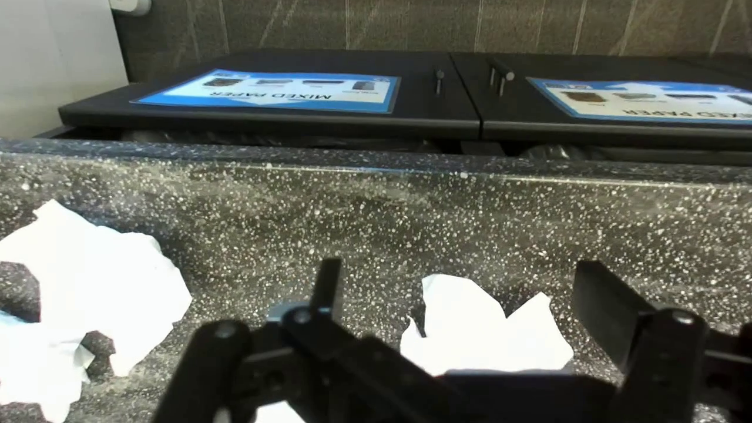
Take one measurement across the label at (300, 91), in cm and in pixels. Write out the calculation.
True span ≈ 28.9 cm
Edges: (172, 87), (396, 94)
Apparent span = √((396 − 172)² + (94 − 87)²) = 224 px
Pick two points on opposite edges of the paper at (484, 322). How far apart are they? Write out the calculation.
True span ≈ 10.1 cm
Edges: (408, 326), (553, 319)
Apparent span = √((553 − 408)² + (326 − 319)²) = 145 px
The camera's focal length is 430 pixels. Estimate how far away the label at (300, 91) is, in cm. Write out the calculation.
Depth = focal length × true span / apparent span = 430 × 28.9 / 224 = 55.5 cm
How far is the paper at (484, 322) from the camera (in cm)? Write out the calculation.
Depth = focal length × true span / apparent span = 430 × 10.1 / 145 = 30.0 cm
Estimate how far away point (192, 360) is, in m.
0.096
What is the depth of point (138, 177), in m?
0.292
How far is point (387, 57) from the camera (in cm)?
85.3
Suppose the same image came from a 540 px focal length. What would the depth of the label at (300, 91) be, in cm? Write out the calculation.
Depth = focal length × true span / apparent span = 540 × 28.9 / 224 = 69.7 cm
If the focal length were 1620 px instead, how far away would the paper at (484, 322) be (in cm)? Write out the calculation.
Depth = focal length × true span / apparent span = 1620 × 10.1 / 145 = 112.8 cm
